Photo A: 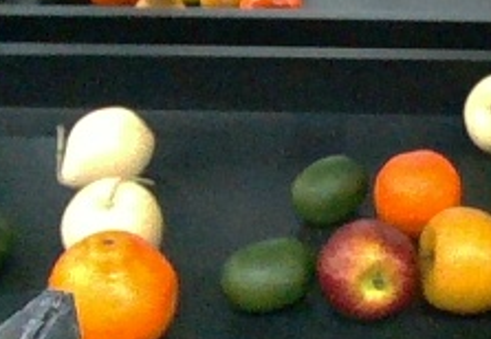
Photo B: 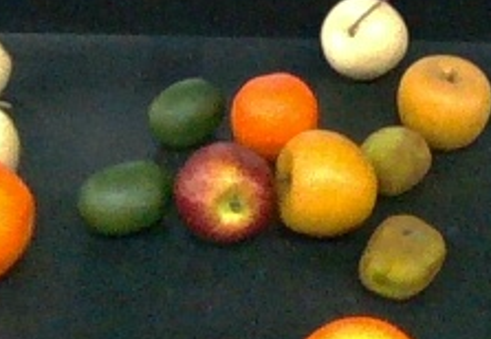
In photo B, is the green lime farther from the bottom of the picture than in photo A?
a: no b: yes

b

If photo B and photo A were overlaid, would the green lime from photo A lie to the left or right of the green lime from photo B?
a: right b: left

a

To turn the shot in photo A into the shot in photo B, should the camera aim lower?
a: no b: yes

b

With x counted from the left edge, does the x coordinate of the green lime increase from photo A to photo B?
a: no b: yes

a

